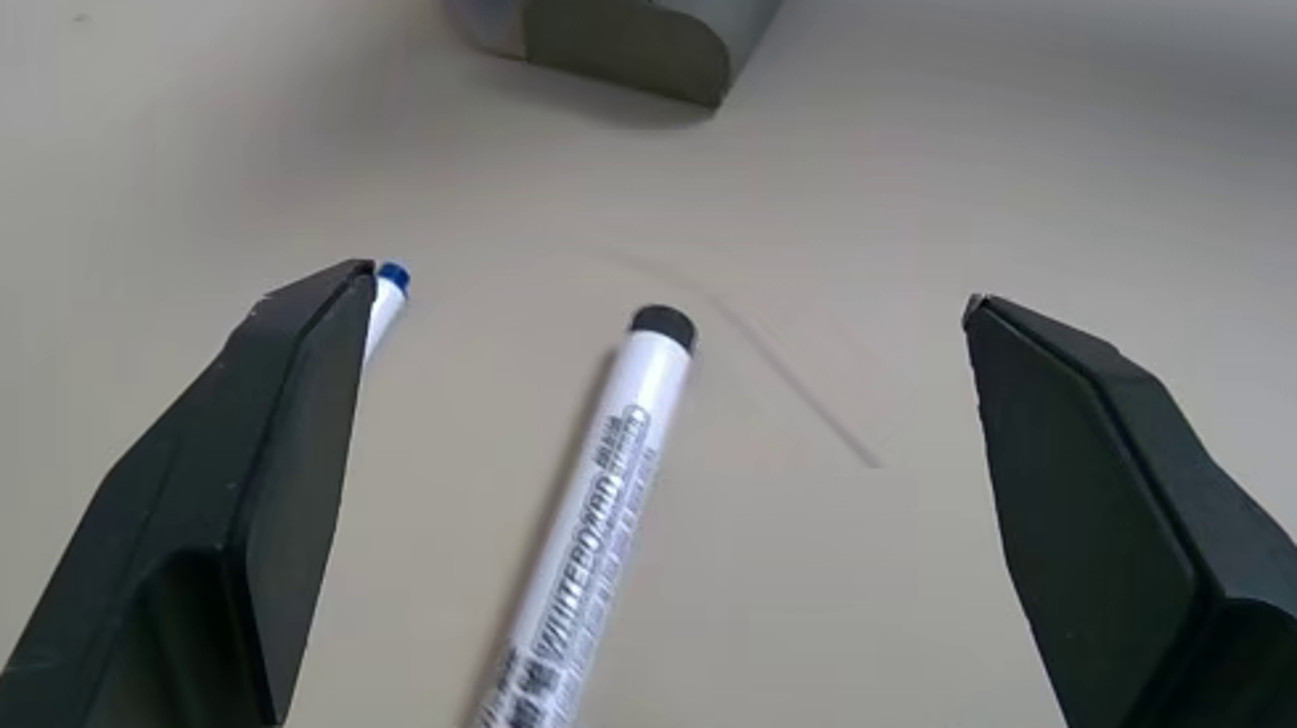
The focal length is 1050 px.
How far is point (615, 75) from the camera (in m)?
0.284
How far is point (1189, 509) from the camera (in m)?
0.084
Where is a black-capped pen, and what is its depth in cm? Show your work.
Position in the image: (594, 536)
Edges: (553, 514), (630, 542)
Apparent size = √((630 − 553)² + (542 − 514)²) = 82 px
Real size ≈ 1.5 cm
Distance from the camera = focal length × real size / apparent size = 1050 × 1.5 / 82 = 19.2 cm
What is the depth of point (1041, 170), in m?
0.257
